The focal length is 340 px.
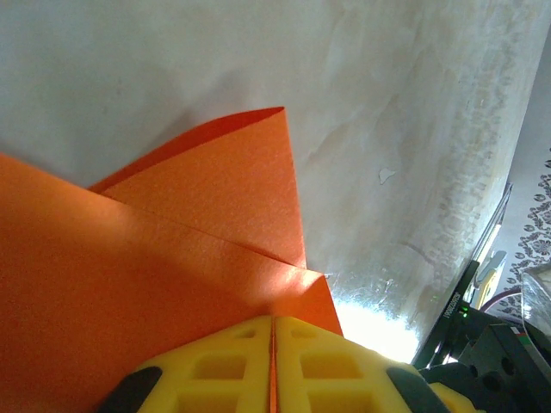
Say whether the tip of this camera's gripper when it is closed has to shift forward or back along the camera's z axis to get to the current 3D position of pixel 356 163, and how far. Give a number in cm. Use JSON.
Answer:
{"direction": "forward", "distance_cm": 2.0}

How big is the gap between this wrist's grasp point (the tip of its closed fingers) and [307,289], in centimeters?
1.7

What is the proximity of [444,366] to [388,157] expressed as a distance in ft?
0.297

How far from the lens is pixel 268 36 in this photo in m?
0.069

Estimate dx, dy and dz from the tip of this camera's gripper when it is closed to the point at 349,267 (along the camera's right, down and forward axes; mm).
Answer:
(31, -11, 40)

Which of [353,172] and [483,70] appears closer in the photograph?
[353,172]

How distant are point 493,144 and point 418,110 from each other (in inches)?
9.21

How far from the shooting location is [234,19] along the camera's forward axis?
0.202 ft

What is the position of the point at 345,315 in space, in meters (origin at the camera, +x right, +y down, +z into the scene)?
(0.032, 0.045, 0.145)

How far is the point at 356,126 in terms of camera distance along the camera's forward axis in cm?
10.7

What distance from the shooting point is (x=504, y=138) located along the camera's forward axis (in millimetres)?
366

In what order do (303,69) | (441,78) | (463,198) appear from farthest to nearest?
(463,198) → (441,78) → (303,69)

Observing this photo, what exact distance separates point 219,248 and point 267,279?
19 millimetres

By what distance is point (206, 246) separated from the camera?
0.069 m

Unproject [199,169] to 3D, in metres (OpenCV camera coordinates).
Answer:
(-0.013, -0.007, 0.062)

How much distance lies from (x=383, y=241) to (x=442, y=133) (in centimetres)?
7.4

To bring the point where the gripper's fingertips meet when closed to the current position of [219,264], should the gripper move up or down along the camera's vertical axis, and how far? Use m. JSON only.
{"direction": "up", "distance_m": 0.023}

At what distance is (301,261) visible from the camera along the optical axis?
96 mm

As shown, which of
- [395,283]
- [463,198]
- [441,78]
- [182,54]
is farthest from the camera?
[463,198]

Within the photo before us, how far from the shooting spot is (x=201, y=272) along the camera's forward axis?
0.069 metres

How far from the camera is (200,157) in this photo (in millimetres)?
61

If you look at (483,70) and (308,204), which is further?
(483,70)

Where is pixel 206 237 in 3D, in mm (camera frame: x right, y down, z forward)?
(-13, 6, 68)

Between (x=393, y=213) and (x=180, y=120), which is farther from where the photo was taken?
(x=393, y=213)

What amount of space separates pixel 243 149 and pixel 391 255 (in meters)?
0.127

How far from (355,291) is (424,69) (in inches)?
3.81

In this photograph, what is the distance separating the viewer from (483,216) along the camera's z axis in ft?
1.316
